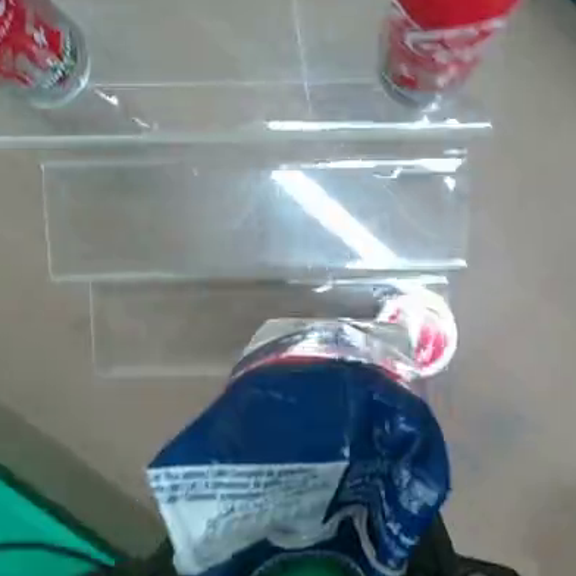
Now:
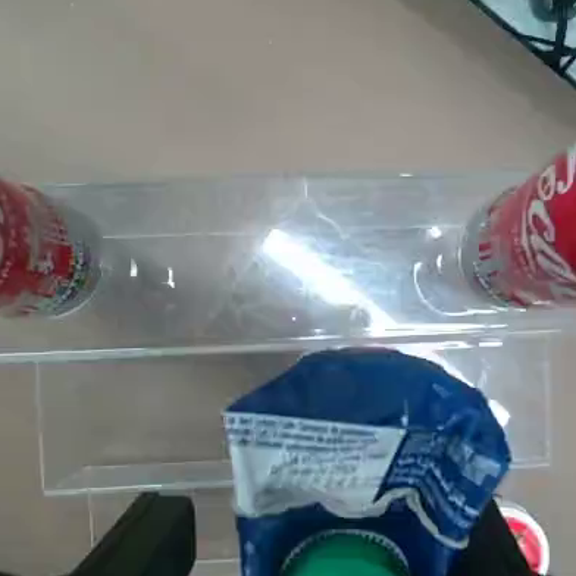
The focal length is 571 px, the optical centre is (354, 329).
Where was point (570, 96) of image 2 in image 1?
out of view
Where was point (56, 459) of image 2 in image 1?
[65, 276]
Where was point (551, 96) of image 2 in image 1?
out of view
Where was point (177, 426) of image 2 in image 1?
[165, 251]
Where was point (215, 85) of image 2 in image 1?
out of view
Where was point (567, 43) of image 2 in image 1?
out of view
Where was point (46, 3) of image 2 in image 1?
out of view
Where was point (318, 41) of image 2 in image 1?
out of view
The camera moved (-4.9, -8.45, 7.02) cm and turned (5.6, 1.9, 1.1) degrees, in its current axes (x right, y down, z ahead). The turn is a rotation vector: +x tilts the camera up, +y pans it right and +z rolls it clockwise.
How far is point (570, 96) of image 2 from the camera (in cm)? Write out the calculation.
Same point in image 1: out of view, so can't triangulate
Depth by eye ≈ 41.3 cm
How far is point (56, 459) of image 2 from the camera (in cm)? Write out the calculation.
Same point in image 1: (65, 276)
Lens distortion: small
Without the rotation = (65, 276) rotated by (-5.6, -1.9, -1.1) degrees = (42, 337)
Parallax in y = 337 - 459 = -122 px
Pixels from centre = 337 - 329 = 8 px
Depth = (focal length * move down - pixels from centre * move ahead) / parallax = (571 * (-8.45) - 8 * 7.02) / (-122) = (-4824.95 - 56.16) / (-122) = -4881.11 / (-122) = 40.0 cm
